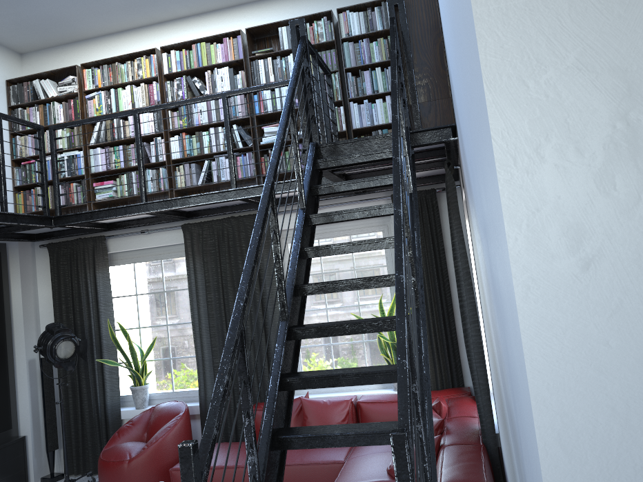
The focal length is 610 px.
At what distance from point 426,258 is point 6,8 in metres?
4.52

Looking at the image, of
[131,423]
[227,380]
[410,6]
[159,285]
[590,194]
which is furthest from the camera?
[159,285]

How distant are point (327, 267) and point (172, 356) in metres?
1.87

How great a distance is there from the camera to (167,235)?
6.20m

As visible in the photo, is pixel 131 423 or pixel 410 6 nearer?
pixel 410 6

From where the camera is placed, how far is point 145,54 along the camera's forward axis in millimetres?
6066

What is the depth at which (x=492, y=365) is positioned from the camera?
321 centimetres

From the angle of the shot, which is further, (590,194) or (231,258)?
(231,258)

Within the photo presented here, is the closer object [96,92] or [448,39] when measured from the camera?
[448,39]

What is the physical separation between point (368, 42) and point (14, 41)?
12.3ft

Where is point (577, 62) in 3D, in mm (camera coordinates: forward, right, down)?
(1016, 428, -299)

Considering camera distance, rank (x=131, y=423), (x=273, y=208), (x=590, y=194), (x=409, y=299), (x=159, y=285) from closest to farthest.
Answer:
(x=590, y=194) → (x=409, y=299) → (x=273, y=208) → (x=131, y=423) → (x=159, y=285)

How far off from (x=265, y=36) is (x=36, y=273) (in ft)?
11.5

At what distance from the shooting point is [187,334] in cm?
628

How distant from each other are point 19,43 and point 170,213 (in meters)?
2.63

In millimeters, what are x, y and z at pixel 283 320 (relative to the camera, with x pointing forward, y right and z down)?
(2633, -164, 341)

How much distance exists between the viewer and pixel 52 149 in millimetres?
5451

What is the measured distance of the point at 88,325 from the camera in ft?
20.4

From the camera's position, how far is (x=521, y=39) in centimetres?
104

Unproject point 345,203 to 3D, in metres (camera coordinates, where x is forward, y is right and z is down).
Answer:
(5.71, 0.23, -0.35)

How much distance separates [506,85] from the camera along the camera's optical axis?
1039 mm

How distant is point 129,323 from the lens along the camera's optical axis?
6.43 m

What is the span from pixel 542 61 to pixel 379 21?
15.7 feet
